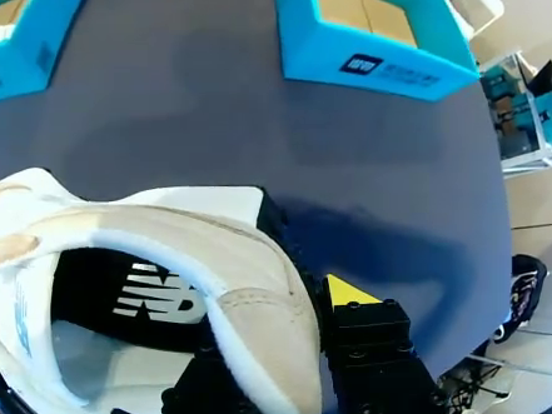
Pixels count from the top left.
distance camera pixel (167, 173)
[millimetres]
329
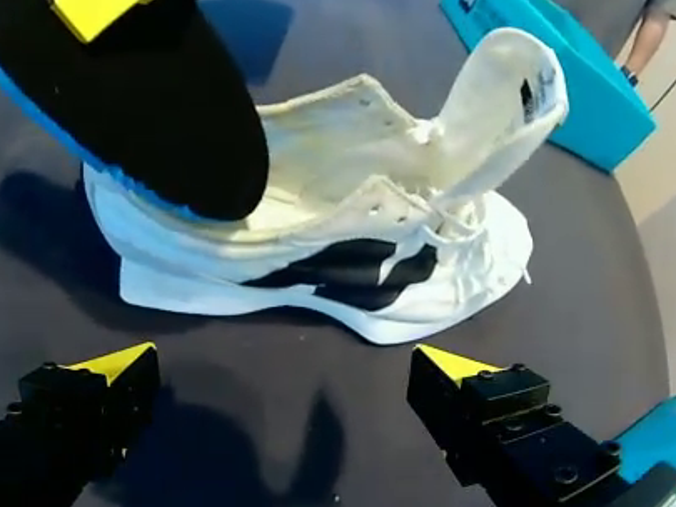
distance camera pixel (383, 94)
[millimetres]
146
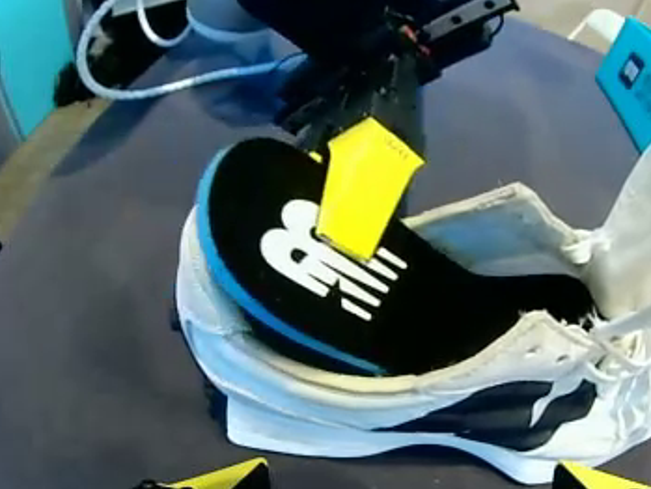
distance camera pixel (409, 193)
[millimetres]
293
